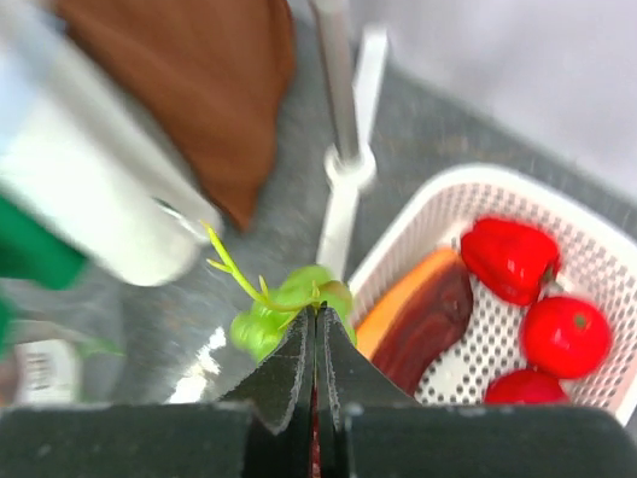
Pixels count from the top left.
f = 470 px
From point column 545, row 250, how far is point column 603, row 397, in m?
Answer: 0.135
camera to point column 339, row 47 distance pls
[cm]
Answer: 34.3
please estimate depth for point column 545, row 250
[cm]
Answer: 42.9
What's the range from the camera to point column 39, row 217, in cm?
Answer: 24.8
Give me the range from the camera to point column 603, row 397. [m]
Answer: 0.393
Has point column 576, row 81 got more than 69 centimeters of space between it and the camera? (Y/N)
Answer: N.
